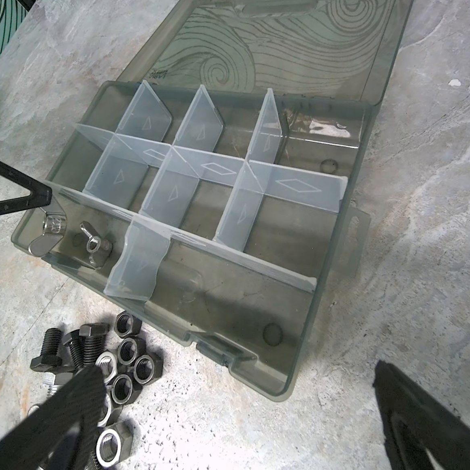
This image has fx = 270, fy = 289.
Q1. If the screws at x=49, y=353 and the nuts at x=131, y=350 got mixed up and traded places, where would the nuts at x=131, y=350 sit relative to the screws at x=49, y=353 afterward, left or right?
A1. left

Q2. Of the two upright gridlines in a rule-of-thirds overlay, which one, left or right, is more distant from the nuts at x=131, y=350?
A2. right

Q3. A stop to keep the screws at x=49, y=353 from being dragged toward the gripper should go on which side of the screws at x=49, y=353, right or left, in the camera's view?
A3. right

